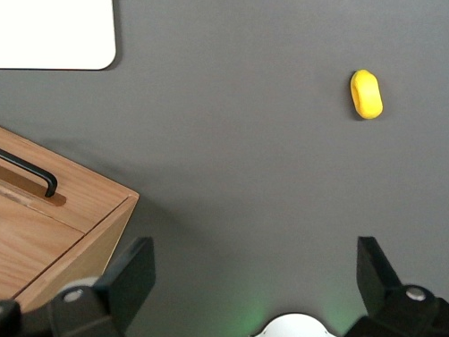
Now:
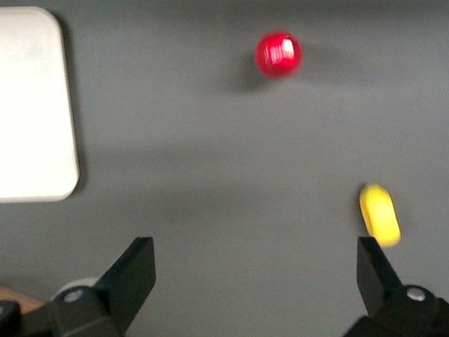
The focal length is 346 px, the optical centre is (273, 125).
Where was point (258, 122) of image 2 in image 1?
[268, 12]
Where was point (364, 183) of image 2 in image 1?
[354, 70]
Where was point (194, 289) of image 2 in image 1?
[208, 156]
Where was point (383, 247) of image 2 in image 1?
[368, 127]
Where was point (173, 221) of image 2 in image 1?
[193, 95]
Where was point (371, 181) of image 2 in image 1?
[360, 68]
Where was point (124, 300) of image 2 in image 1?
on the gripper
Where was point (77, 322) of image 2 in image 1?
on the gripper
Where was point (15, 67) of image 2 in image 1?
out of view
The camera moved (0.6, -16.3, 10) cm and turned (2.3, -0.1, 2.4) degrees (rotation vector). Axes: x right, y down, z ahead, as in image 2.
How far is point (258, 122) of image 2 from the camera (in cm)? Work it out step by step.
Match in image 1: (268, 12)
Lens distortion: small
Corrected for the turn = (268, 12) rotated by (-2.3, 0.1, -2.4) degrees = (264, 27)
Parallax in y = 27 - 122 = -95 px
Pixels from centre = 27 - 125 = -98 px
Depth = (focal length * move down - pixels from centre * move ahead) / parallax = (346 * (-16.3) - (-98) * 10) / (-95) = (-5639.8 - (-980)) / (-95) = -4659.8 / (-95) = 49.1 cm
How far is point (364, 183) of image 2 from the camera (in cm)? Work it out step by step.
Match in image 1: (354, 70)
Lens distortion: small
Corrected for the turn = (354, 70) rotated by (-2.3, 0.1, -2.4) degrees = (352, 81)
Parallax in y = 81 - 183 = -102 px
Pixels from centre = 81 - 125 = -44 px
Depth = (focal length * move down - pixels from centre * move ahead) / parallax = (346 * (-16.3) - (-44) * 10) / (-102) = (-5639.8 - (-440)) / (-102) = -5199.8 / (-102) = 51.0 cm
